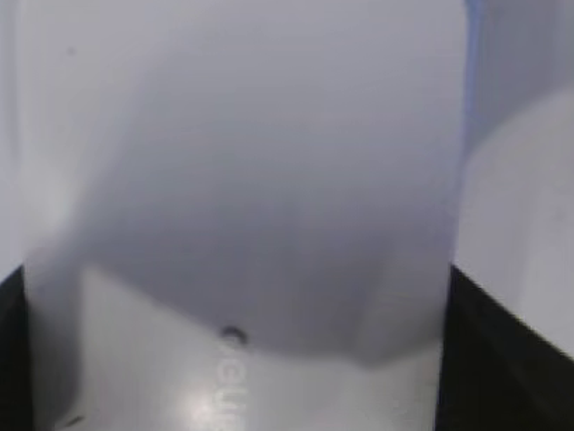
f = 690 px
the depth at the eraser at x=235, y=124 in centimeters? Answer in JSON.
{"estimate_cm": 9.1}

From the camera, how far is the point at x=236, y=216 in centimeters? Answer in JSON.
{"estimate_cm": 9.5}

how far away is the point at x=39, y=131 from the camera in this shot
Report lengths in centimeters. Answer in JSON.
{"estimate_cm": 8.9}

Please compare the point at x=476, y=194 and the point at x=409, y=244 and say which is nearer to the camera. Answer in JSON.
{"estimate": "point at x=409, y=244"}

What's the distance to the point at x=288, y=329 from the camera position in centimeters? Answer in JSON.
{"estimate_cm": 10.1}

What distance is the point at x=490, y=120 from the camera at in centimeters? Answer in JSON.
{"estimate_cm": 13.7}

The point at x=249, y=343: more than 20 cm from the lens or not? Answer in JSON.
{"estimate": false}

